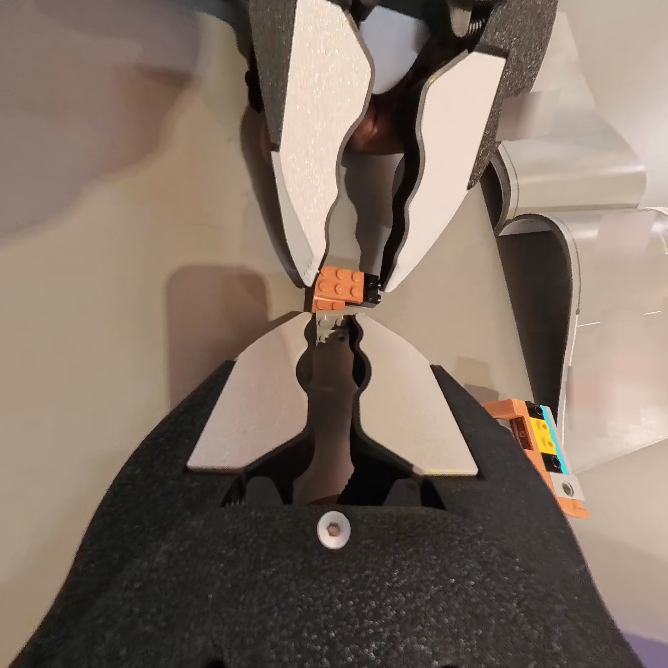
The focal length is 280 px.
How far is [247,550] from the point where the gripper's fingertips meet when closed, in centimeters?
10.8

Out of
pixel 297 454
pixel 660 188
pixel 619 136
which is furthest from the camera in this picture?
pixel 660 188

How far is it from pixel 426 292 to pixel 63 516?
20.5 centimetres

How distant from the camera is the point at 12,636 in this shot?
107 mm

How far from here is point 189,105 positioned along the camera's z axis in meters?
0.153

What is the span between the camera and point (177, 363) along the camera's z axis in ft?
0.441

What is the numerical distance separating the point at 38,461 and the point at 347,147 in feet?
0.727

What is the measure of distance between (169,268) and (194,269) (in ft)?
0.037

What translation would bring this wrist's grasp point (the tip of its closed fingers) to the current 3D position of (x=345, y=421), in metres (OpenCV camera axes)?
(0.007, 0.055, 0.006)

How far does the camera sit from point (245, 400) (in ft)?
0.263

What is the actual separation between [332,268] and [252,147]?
0.088m

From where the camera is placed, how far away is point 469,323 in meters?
0.178

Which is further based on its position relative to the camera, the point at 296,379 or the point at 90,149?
the point at 90,149

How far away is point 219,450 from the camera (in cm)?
6.7

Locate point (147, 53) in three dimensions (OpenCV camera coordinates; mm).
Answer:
(-101, -151, 151)

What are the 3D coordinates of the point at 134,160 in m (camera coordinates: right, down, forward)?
(-0.101, -0.088, 0.142)

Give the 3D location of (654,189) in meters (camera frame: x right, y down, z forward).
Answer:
(0.275, -0.124, 0.241)

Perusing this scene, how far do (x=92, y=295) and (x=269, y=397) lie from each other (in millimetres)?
111

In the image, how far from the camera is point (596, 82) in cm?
24.2

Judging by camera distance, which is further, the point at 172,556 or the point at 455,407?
the point at 455,407

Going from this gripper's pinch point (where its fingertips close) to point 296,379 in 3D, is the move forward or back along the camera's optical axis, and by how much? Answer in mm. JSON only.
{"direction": "back", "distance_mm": 57}

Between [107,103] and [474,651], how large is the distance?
23.4 cm

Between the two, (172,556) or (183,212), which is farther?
(183,212)

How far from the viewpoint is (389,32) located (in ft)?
0.335

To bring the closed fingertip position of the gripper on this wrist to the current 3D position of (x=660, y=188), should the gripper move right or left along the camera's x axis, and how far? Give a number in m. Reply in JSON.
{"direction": "right", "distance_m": 0.283}

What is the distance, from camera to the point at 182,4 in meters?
0.160

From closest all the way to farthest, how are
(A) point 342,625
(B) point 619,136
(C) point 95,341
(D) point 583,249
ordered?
(A) point 342,625 < (C) point 95,341 < (D) point 583,249 < (B) point 619,136
